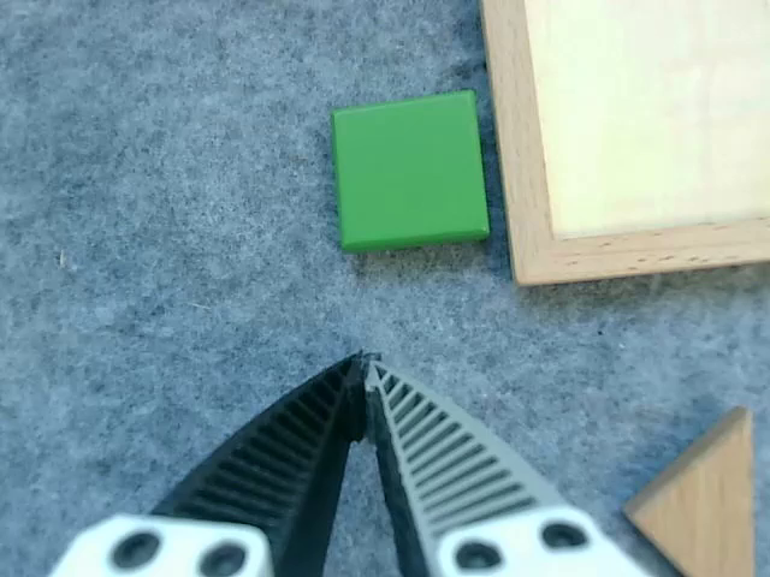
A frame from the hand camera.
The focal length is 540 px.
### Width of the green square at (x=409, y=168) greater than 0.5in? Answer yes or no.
Yes

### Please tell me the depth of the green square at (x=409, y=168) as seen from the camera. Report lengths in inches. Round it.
Roughly 5in from the viewpoint.

